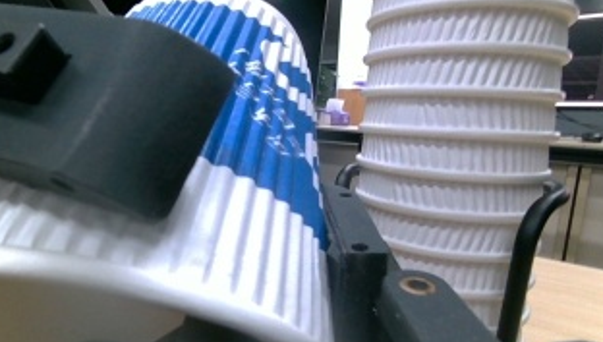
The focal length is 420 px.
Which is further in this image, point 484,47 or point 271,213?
point 484,47

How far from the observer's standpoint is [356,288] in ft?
0.248

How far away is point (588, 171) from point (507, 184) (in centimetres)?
153.7

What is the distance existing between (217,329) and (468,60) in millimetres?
133

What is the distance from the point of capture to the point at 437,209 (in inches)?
6.28

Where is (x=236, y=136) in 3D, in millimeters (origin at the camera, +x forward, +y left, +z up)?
(80, 13, 7)

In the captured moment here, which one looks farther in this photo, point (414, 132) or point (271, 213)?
point (414, 132)

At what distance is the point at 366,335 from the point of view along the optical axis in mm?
77

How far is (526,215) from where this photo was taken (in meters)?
0.151

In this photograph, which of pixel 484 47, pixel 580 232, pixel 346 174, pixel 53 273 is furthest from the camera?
pixel 580 232

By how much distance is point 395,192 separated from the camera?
16.9 cm

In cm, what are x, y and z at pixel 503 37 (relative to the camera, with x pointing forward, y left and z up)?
(15.2, -6.9, 4.5)

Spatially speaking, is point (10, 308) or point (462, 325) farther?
point (10, 308)

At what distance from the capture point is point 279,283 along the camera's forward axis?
65 mm

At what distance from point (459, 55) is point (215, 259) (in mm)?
128

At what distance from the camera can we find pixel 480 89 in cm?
15.1

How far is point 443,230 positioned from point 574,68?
1.902 metres

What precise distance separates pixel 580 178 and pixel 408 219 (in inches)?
60.90

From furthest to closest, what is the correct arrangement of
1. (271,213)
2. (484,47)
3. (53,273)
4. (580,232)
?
(580,232) → (484,47) → (271,213) → (53,273)

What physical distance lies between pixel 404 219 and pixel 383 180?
0.018 meters

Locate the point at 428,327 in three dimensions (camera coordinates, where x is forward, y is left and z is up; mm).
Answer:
(61, -18, -23)

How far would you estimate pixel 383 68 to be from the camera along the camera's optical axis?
0.572ft

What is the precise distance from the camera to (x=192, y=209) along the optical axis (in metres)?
0.064
